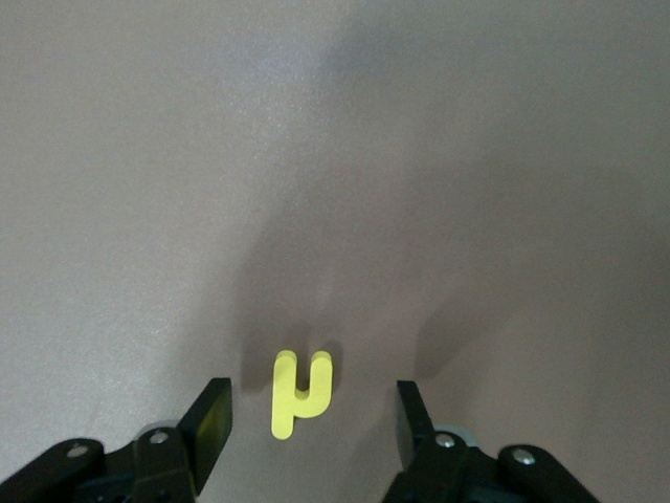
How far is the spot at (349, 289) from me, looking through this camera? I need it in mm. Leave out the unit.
165
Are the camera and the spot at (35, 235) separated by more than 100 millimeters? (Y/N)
Y
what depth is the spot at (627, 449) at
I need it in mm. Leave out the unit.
176
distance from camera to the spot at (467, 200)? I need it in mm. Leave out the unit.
165
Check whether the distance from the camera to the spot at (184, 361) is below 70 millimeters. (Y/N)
N
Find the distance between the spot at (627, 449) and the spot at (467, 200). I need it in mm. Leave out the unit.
130
